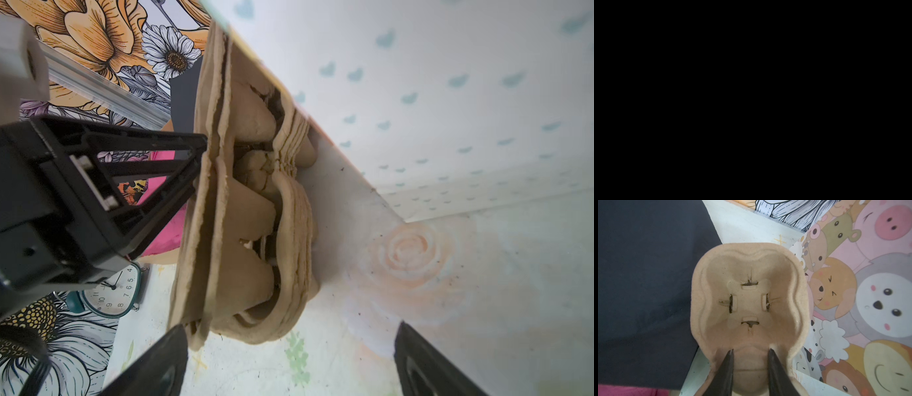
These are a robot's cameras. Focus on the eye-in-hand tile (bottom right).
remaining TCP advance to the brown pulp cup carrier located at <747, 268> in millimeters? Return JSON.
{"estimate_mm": 55}
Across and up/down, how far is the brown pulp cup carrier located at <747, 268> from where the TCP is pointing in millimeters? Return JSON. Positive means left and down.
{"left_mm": 3, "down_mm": -58}
